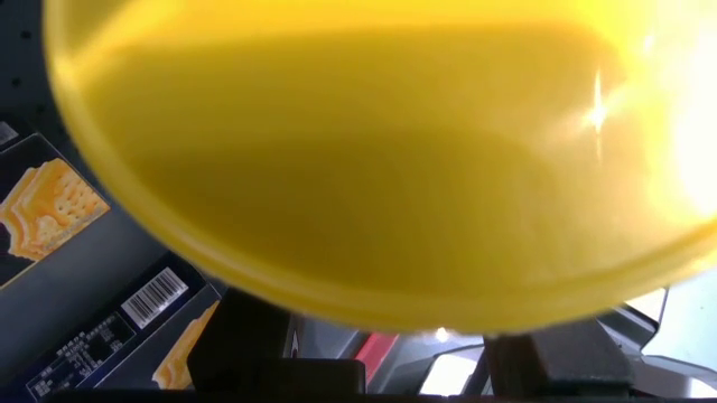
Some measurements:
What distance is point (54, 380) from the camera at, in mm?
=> 193 mm
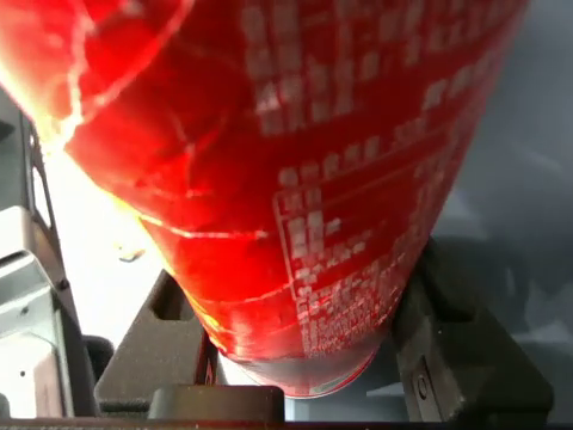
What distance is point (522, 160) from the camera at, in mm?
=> 209 mm
